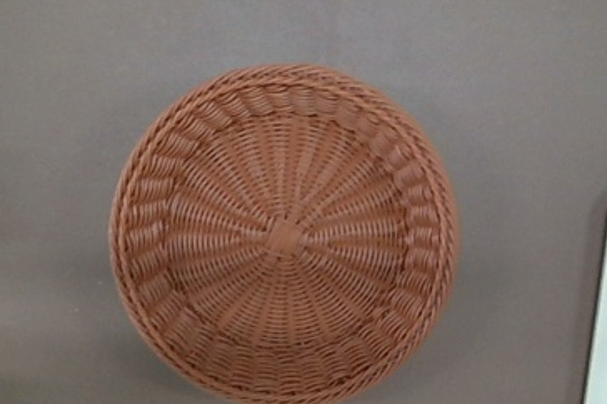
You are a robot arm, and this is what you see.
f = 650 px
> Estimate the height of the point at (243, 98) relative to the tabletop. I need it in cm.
3.7
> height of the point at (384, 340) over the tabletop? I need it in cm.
4.1
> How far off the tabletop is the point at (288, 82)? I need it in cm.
5.7
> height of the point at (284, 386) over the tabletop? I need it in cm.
4.4
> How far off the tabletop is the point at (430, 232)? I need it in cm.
4.3
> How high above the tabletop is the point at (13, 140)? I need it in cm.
0.0
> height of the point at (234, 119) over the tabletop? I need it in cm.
1.8
